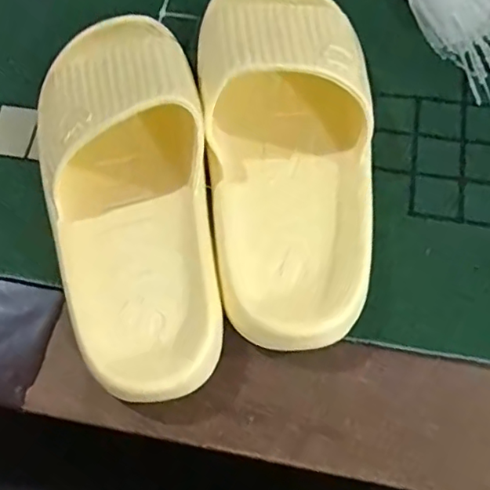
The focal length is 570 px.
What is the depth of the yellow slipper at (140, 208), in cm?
33.3
